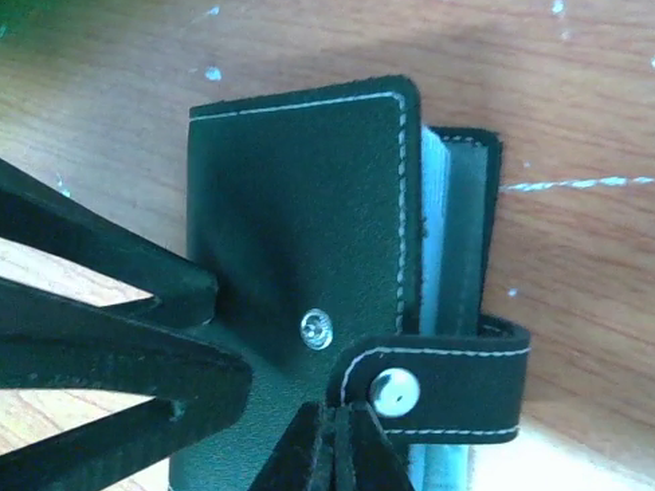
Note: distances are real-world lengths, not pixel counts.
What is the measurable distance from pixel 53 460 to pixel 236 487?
4.6cm

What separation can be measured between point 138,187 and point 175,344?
0.285ft

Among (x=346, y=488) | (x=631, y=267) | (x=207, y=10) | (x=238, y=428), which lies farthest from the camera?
(x=207, y=10)

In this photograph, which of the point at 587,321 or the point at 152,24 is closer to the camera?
the point at 587,321

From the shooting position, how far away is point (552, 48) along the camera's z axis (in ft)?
0.371

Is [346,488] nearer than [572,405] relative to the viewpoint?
Yes

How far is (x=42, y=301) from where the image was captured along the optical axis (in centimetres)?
8.3

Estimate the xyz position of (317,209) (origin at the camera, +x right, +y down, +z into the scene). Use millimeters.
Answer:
(-2, -8, 113)

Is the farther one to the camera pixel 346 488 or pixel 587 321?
pixel 587 321

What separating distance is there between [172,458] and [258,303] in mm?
50

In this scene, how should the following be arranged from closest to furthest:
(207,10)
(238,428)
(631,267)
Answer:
(631,267)
(238,428)
(207,10)

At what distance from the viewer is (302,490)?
2.35 inches

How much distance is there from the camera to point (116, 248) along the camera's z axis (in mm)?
122

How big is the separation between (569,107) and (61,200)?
0.115 m

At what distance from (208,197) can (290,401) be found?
5.5 centimetres

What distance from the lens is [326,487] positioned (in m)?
0.062

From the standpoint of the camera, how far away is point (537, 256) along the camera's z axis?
4.56 inches

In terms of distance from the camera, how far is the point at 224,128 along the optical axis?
0.128m

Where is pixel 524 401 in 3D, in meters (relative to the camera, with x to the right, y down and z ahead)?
(0.044, 0.035, 0.118)

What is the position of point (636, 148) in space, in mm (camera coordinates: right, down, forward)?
(64, -20, 107)

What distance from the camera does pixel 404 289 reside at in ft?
0.335

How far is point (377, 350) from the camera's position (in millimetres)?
93

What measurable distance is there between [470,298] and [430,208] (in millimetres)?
24
